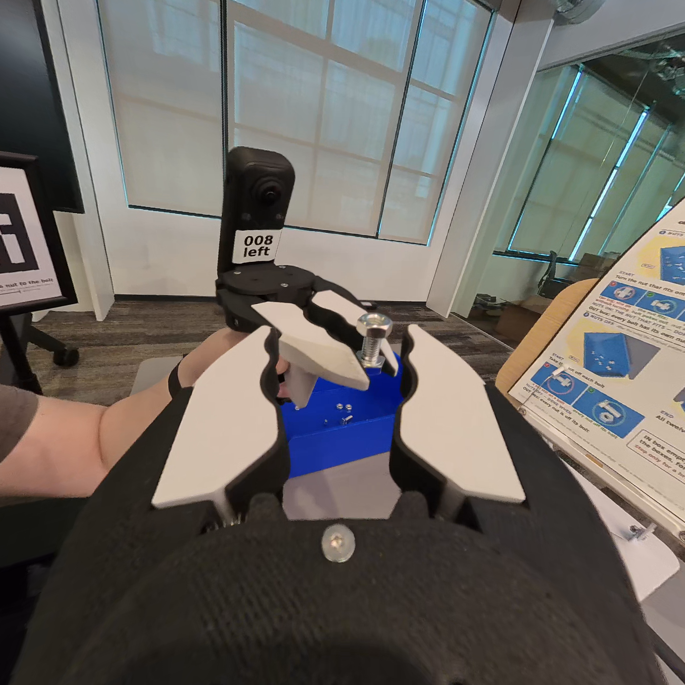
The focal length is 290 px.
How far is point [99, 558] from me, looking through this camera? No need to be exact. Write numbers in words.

Five centimetres.

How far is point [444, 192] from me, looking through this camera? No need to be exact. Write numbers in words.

Three hundred nineteen centimetres.

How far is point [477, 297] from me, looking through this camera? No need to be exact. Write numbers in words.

Three hundred ninety-five centimetres.

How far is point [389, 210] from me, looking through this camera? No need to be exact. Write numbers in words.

Three hundred eleven centimetres.

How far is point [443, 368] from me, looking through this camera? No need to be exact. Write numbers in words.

Ten centimetres.

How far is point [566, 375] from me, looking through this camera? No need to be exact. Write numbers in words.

Forty-two centimetres.

